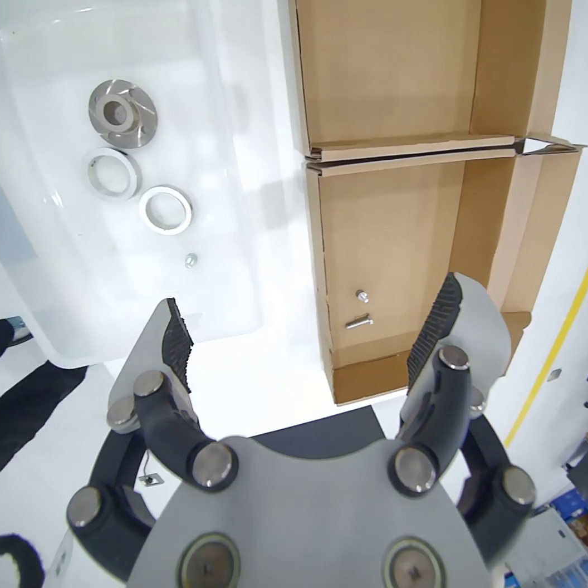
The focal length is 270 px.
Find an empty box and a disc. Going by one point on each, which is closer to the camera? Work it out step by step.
Empty box: at (385, 68), depth ≈ 25.9 cm
Disc: at (122, 114), depth ≈ 22.3 cm
Comparison: 22.3 < 25.9
Closer: disc
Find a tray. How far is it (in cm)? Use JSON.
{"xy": [30, 234], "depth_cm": 26.1}
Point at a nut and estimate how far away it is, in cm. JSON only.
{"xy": [189, 259], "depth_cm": 30.8}
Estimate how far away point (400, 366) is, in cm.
43.3
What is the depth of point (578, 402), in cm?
231.8
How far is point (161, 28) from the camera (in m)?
0.214
